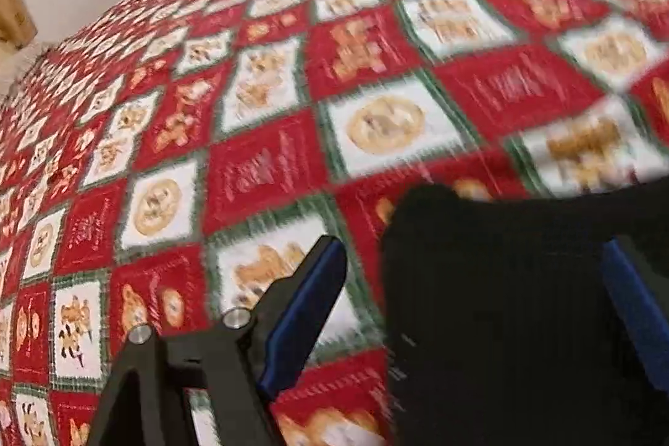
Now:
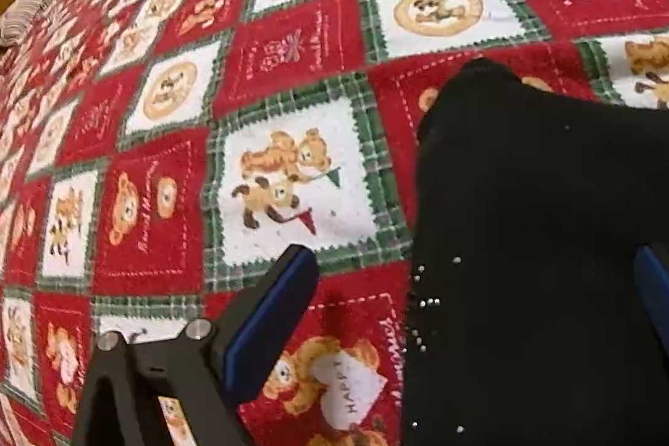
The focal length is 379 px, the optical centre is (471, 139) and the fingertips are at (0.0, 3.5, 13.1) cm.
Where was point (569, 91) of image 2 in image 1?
[503, 190]
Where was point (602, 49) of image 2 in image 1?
[526, 150]
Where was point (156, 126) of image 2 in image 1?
[151, 242]
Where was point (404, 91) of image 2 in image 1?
[365, 206]
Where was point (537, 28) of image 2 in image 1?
[473, 136]
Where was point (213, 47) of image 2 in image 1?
[191, 167]
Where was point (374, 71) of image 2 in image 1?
[338, 191]
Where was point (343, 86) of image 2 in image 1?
[314, 204]
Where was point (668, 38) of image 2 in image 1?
[585, 128]
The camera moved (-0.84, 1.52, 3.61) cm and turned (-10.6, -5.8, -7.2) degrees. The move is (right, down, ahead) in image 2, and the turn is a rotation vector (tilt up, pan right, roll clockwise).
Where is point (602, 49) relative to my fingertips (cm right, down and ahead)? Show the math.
Match in image 1: (526, 150)
Lens distortion: too large to triangulate
Depth: about 16.5 cm
Right of the camera: about 6.1 cm
Down from the camera: about -4.2 cm
From the fingertips = (right, down, depth) - fingertips = (6.1, -4.2, 16.5) - (0.0, 3.5, 13.1) = (6.1, -7.7, 3.4) cm
Between the fingers? no
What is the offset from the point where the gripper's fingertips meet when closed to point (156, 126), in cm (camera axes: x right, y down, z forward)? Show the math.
Match in image 1: (151, 242)
Lens distortion: too large to triangulate
Depth: about 17.8 cm
Right of the camera: about -20.0 cm
Down from the camera: about -0.8 cm
From the fingertips = (right, down, depth) - fingertips = (-20.0, -0.8, 17.8) - (0.0, 3.5, 13.1) = (-20.0, -4.3, 4.7) cm
Between the fingers? no
